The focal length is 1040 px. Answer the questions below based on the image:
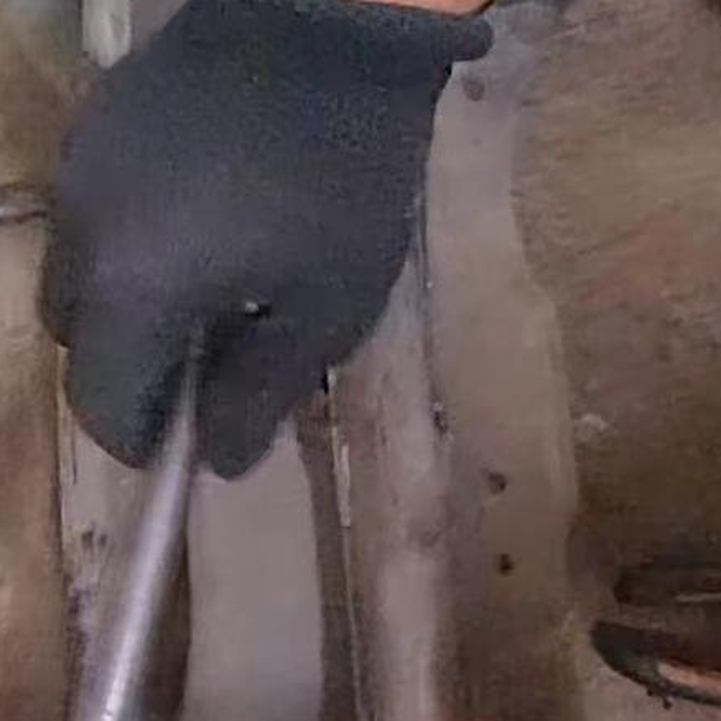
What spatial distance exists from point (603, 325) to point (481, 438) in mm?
118

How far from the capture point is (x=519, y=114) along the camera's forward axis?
50.4 centimetres

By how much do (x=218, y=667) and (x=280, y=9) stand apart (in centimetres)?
24.8

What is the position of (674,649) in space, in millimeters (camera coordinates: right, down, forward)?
(129, 121, 454)

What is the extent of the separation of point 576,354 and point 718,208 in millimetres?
101

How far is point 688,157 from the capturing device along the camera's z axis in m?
0.512

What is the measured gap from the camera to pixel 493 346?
0.416 metres

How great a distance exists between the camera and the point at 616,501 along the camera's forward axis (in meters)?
0.471

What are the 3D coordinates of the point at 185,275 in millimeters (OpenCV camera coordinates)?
(-42, -20, 243)

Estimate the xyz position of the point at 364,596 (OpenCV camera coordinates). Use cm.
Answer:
(0.1, 7.8, 34.9)

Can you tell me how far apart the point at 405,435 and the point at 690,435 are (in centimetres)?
18.2

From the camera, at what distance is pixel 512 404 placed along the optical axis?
16.19 inches

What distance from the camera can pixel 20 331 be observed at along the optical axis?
458mm

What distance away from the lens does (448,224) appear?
1.418 ft

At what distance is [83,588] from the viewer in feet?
1.273

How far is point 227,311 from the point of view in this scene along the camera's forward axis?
0.827 feet
